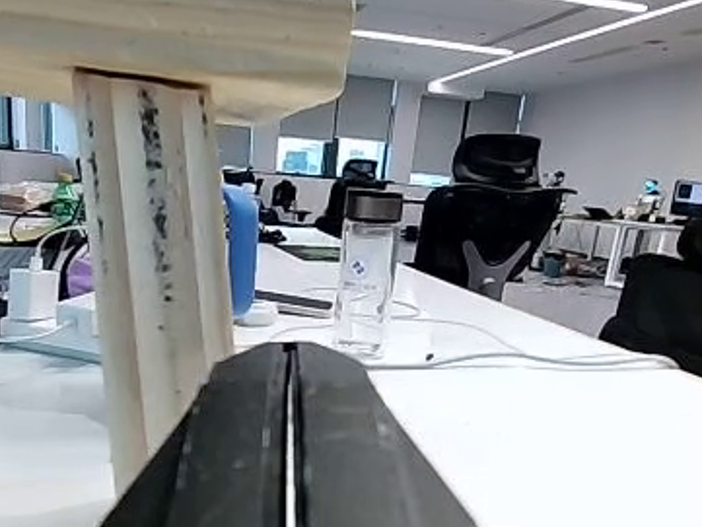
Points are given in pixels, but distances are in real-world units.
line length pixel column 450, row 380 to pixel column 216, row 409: 55.1 centimetres
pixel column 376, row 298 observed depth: 65.2 centimetres
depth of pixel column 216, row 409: 7.2 centimetres
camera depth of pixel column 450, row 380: 60.2 centimetres
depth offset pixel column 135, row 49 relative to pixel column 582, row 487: -27.1 centimetres
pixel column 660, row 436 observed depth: 51.6 centimetres
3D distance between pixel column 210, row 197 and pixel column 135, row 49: 3.7 centimetres
